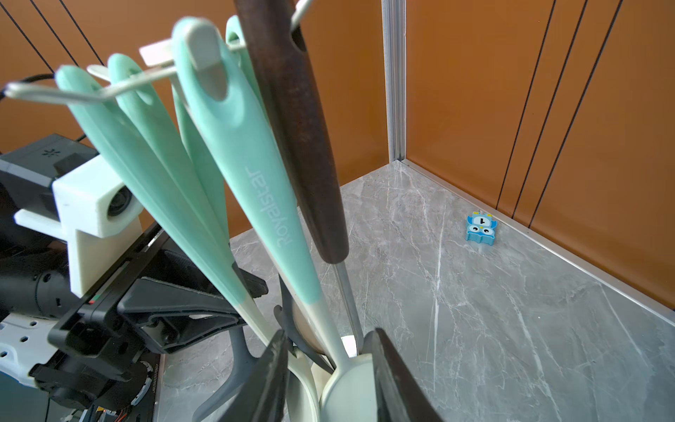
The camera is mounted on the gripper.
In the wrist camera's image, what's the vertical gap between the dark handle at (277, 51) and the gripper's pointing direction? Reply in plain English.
I'd say 3.7 inches up.
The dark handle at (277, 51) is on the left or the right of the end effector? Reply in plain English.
I'm going with left.
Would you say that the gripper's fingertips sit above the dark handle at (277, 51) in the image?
No.
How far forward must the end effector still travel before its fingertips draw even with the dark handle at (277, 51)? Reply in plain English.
The dark handle at (277, 51) is 0.7 inches ahead.
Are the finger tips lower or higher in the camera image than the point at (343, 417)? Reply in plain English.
In the camera image, the finger tips appear higher than the point at (343, 417).
